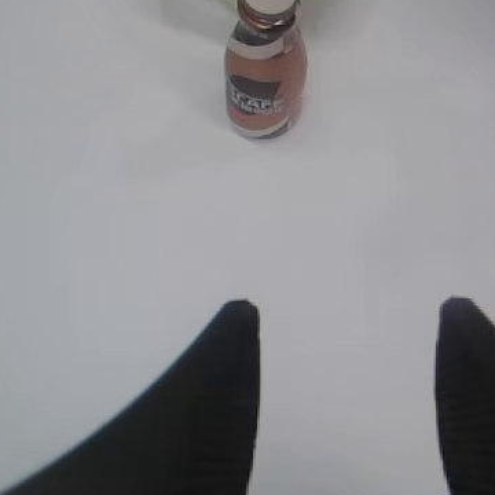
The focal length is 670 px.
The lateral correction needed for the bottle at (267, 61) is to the left.
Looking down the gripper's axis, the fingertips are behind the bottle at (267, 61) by 12.8 inches.
